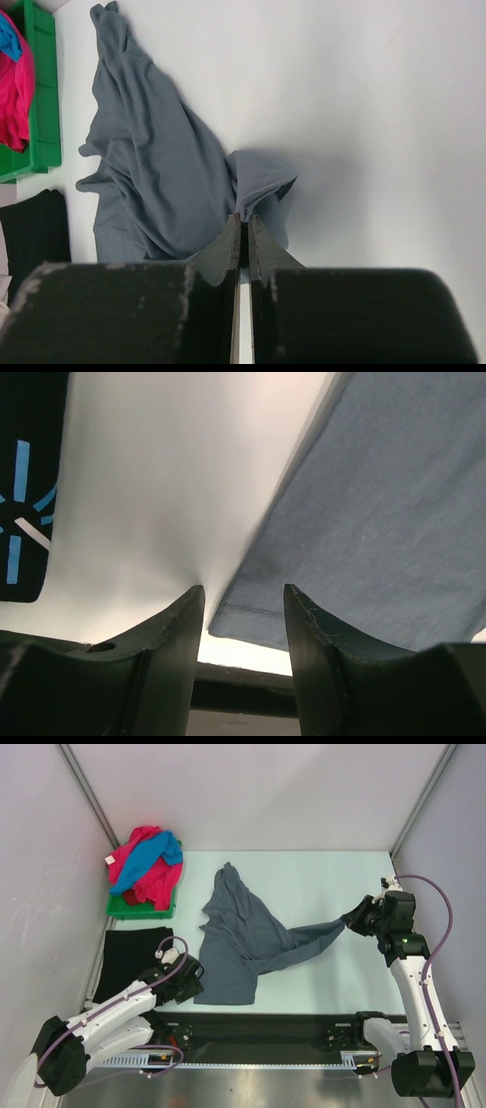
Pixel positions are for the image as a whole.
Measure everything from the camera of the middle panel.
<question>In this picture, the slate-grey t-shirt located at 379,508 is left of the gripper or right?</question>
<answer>Right.</answer>
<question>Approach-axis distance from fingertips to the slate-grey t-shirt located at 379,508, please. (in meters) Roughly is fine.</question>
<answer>Approx. 0.04 m.</answer>
